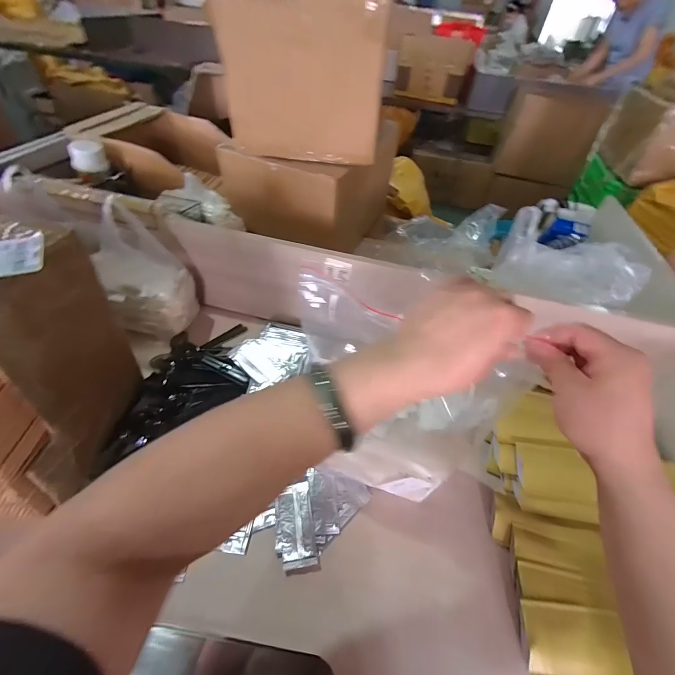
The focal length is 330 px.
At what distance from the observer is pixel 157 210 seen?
62.4cm

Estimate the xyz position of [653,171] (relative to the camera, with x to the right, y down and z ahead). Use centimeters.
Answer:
(117.6, -61.8, 123.1)

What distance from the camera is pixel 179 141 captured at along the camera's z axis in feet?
3.53

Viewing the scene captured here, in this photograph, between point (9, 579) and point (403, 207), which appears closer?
point (9, 579)

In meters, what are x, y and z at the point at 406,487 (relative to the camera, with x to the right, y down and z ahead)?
(0.098, 0.214, 0.465)

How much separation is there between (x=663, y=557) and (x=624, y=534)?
0.02 metres

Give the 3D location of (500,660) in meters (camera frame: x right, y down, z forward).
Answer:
(0.202, 0.401, 0.403)

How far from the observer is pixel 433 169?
6.952 ft

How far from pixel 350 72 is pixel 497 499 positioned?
0.79 m

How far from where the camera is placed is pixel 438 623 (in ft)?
1.44

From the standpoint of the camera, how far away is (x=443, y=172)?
211.5cm

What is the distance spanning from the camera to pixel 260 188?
766 mm

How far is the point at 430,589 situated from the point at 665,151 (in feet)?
5.34

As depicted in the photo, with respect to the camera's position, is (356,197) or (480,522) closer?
(480,522)

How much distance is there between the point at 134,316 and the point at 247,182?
385 mm

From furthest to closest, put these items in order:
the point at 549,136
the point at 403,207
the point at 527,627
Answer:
the point at 549,136 → the point at 403,207 → the point at 527,627

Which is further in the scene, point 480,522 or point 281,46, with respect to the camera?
point 281,46

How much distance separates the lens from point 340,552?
0.48m

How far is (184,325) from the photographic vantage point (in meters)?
0.66

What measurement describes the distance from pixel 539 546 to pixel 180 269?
77.4 centimetres

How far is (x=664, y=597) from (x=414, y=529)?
0.34 metres

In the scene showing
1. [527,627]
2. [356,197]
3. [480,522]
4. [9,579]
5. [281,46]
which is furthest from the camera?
[356,197]

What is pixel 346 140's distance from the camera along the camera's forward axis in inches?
27.40
